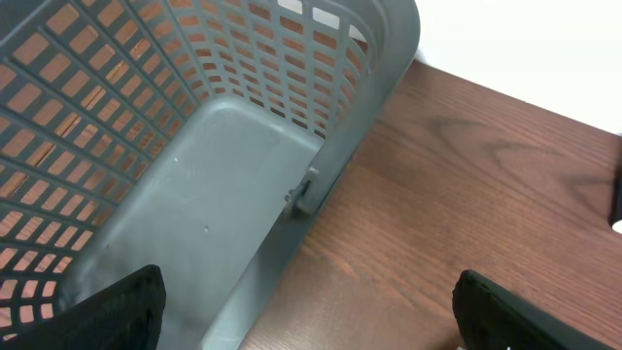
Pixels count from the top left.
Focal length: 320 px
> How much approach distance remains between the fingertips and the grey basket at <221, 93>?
I'd say 0.389 m.
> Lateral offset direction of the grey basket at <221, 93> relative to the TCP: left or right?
Left, no doubt.
